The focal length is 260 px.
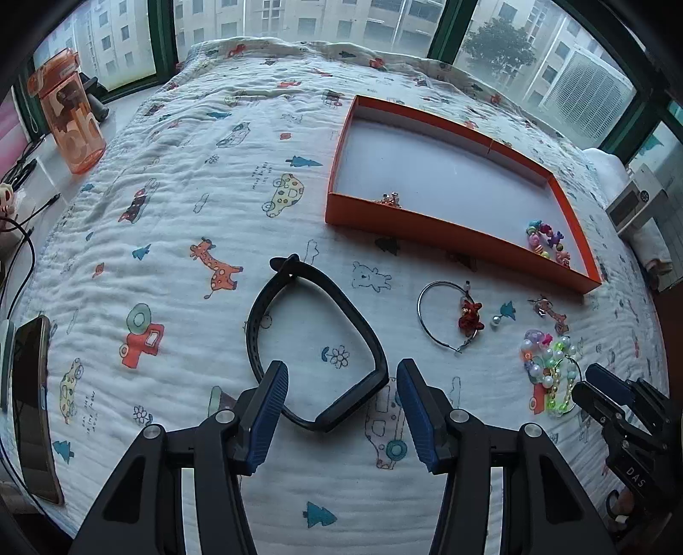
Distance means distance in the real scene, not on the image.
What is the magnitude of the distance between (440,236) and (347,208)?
7.0 centimetres

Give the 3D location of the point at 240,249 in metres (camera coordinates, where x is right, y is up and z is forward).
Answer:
(-0.070, 0.033, 0.170)

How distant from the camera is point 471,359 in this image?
6.26 inches

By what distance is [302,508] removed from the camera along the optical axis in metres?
0.107

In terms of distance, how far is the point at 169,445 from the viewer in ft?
0.203

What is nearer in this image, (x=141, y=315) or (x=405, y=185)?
(x=141, y=315)

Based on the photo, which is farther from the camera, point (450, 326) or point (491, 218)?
point (491, 218)

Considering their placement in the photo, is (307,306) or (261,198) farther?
(261,198)

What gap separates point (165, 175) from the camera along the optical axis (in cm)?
19.3

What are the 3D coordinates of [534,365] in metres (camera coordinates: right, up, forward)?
(0.150, -0.053, 0.160)

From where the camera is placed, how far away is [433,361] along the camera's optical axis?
0.155 metres

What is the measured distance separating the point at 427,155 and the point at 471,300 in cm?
17.4

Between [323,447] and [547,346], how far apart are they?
0.617 feet

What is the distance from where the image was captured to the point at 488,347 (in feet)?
0.539

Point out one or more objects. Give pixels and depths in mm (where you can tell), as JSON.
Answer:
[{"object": "small earring", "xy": [391, 200]}, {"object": "orange tray", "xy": [427, 226], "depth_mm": 173}, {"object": "black wristband", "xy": [316, 290], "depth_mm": 165}, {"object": "red charm", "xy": [469, 318], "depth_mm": 159}, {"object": "orange bottle", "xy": [71, 120]}, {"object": "pastel bead bracelet", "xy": [547, 367]}]

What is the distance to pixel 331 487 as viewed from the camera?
0.115 metres

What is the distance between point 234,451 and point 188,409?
3.23 inches

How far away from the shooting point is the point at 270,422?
90 millimetres
